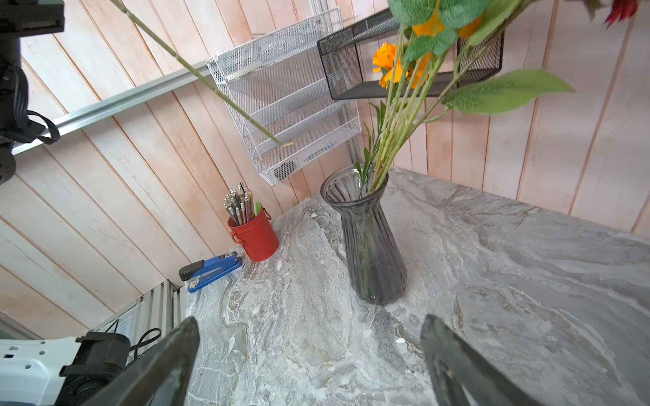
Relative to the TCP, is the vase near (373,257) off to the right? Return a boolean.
True
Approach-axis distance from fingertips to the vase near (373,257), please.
21.0 cm
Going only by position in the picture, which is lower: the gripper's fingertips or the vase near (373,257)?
The gripper's fingertips
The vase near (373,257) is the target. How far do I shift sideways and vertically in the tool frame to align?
Right: 9.1 cm, then down: 13.8 cm
